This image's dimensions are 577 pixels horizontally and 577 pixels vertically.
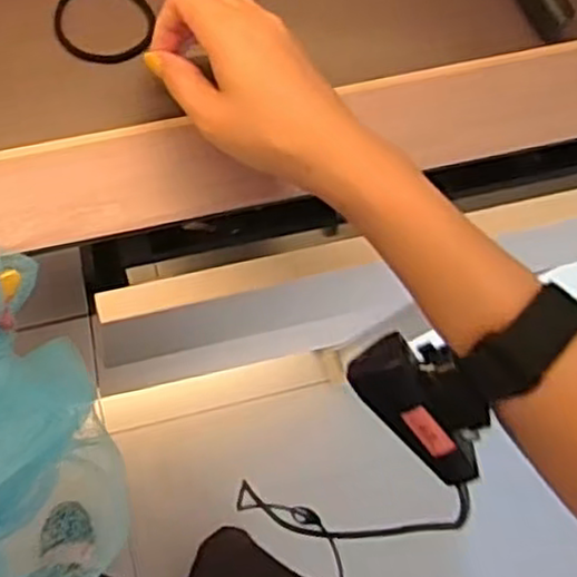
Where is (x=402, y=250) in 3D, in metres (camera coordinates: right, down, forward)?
(0.050, -0.019, 0.374)

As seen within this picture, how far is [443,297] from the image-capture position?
373 mm

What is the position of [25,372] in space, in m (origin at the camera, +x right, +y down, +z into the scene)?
(-0.113, 0.036, 0.329)

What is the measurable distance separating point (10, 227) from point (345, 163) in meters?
0.187

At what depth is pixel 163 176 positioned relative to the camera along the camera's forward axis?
454 mm

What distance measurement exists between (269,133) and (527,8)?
0.236 metres

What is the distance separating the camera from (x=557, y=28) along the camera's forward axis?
50.2cm

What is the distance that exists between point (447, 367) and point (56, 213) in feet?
0.717

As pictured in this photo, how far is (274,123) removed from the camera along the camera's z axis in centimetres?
36.6

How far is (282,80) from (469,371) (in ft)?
0.508

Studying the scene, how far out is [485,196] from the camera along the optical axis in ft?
2.005

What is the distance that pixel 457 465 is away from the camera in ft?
1.286

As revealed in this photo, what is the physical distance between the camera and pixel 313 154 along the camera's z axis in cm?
36.9

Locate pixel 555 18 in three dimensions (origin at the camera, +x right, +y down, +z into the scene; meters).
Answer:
(0.158, -0.165, 0.500)

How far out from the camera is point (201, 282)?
458mm

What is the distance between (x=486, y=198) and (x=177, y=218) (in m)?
0.261

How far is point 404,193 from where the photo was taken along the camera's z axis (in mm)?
372
